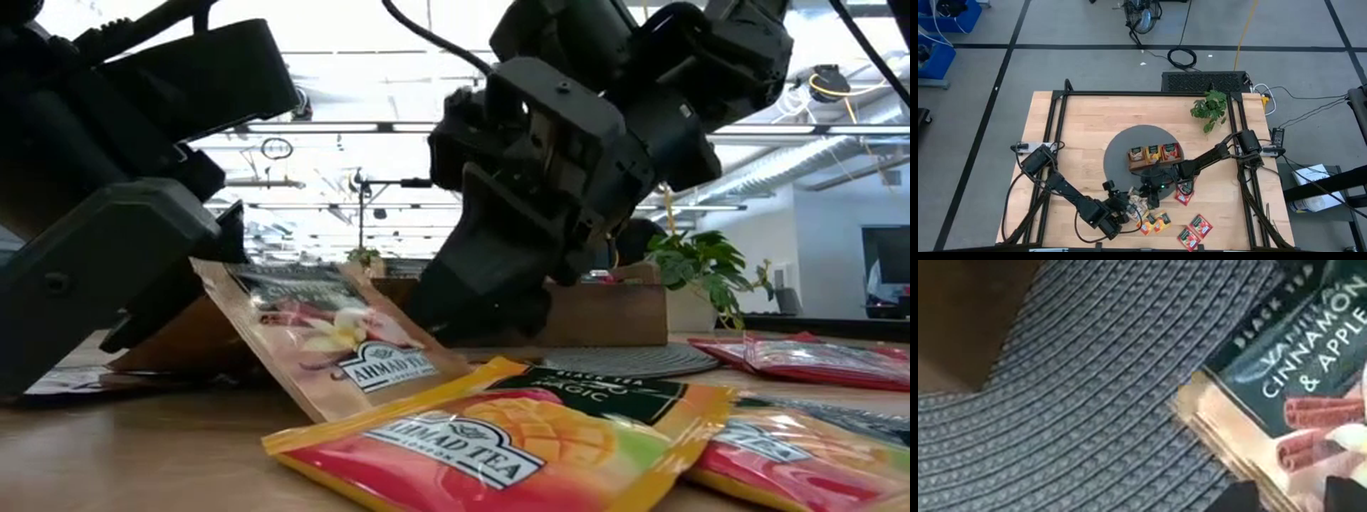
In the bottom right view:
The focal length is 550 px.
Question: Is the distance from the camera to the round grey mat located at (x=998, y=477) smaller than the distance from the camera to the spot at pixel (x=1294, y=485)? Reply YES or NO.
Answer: NO

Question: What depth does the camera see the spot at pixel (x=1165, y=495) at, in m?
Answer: 0.102 meters

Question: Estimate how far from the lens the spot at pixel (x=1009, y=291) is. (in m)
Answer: 0.153 meters

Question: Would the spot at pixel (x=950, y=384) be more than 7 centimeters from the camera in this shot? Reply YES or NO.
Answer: YES

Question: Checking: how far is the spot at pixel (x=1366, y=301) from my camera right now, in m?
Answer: 0.096 meters

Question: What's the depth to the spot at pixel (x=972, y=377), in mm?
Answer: 139 millimeters

